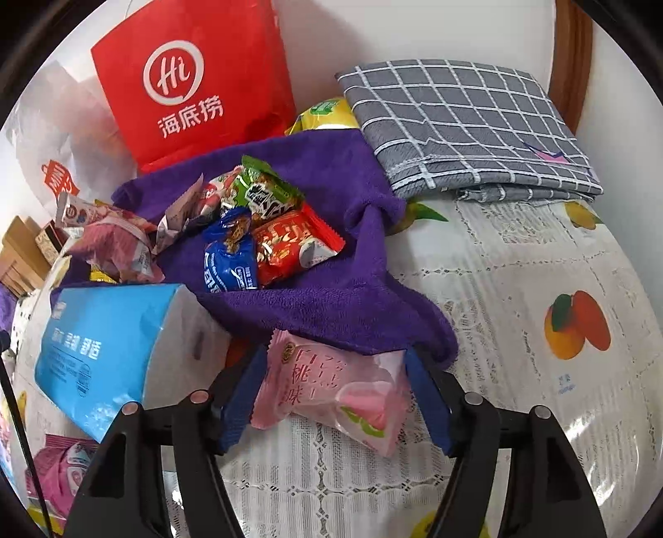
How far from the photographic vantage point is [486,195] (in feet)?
0.615

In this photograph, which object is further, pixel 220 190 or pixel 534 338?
pixel 220 190

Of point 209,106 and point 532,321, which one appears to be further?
point 209,106

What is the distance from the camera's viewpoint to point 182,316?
10.1 cm

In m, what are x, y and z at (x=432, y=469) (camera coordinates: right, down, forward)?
(0.045, 0.090, 0.091)

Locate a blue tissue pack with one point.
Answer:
(107, 352)

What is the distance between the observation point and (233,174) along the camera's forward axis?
7.10 inches

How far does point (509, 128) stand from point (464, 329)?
0.274 meters

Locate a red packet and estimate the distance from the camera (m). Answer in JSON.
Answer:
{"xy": [289, 244], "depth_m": 0.152}

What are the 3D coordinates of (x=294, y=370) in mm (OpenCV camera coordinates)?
(-20, 43, 116)

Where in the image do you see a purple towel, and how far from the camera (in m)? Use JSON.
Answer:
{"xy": [331, 298], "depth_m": 0.111}

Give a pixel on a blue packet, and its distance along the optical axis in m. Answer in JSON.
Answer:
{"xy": [227, 265], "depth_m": 0.139}

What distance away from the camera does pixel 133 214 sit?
19.0 centimetres

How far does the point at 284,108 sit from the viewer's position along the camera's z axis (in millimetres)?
241

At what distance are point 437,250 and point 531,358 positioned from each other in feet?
0.319

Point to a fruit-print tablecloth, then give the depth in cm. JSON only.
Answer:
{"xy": [518, 265], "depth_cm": 15.4}

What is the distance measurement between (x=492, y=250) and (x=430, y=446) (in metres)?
0.142

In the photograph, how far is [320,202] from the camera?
20.4 centimetres

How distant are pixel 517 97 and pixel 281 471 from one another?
1.565 feet

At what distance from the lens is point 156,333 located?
0.085 m

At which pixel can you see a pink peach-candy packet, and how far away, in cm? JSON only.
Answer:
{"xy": [331, 389], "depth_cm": 10.7}

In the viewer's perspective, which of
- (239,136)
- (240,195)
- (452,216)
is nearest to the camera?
(240,195)

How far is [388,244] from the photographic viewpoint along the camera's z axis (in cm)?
17.5
